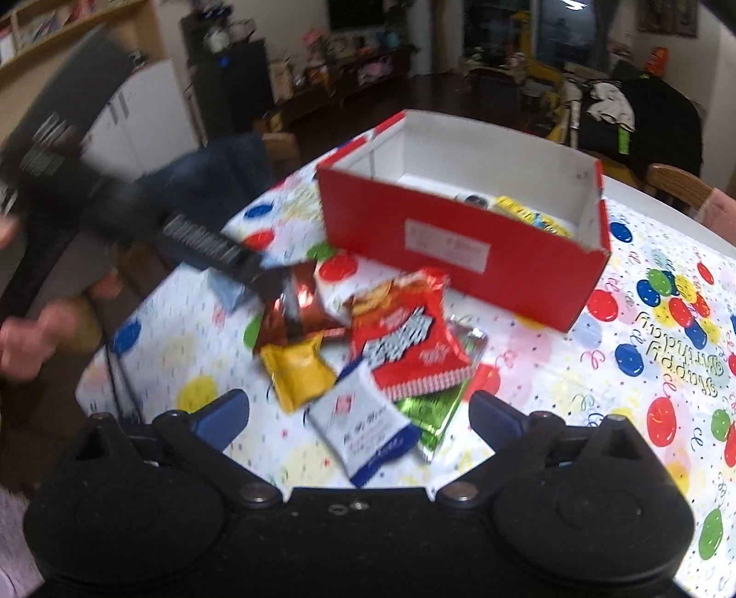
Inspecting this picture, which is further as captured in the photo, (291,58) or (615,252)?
(291,58)

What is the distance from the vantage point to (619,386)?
0.824 feet

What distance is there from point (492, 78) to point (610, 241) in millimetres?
3490

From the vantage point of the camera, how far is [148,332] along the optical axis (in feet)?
1.112

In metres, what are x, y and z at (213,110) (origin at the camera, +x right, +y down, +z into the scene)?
(-1.044, -1.429, 1.941)

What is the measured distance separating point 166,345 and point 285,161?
0.519 meters

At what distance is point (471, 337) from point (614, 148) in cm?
189.6

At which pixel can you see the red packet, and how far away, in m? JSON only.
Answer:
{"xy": [405, 340], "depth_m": 0.262}

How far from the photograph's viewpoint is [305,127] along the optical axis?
2.595m

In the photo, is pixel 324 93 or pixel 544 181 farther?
pixel 324 93

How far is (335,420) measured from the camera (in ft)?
0.812

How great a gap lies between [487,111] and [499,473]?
3.552 metres

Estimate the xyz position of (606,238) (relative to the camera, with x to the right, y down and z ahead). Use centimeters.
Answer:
(20.5, -6.3, 22.9)

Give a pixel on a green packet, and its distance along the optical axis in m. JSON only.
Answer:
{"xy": [432, 409], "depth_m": 0.245}

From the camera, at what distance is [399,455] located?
22.7 cm

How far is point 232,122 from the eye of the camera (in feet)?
6.395

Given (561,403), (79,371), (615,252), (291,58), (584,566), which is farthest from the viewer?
(291,58)

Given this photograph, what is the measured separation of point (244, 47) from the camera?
167.1cm

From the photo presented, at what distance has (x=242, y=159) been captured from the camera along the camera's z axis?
61.0 centimetres
